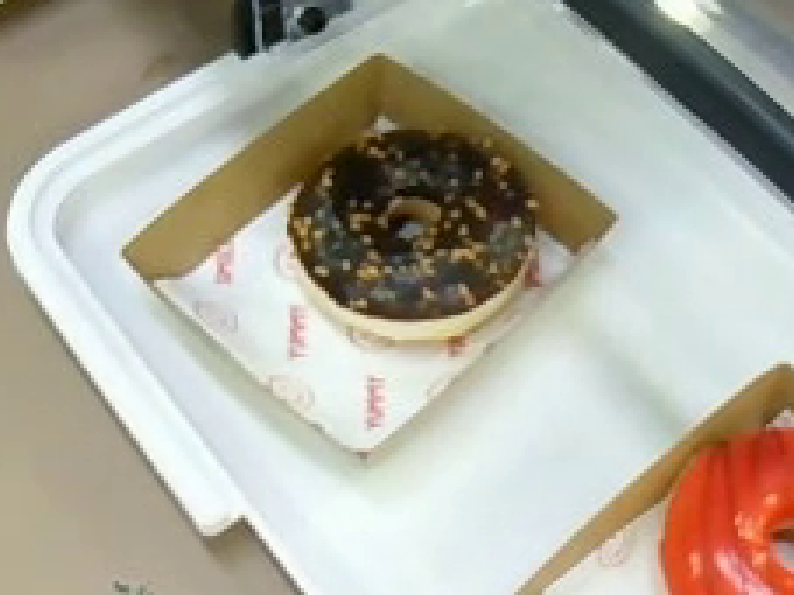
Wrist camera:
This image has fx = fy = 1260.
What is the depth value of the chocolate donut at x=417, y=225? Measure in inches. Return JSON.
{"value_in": 18.8}

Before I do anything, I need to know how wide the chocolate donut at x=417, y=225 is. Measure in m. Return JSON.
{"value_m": 0.091}

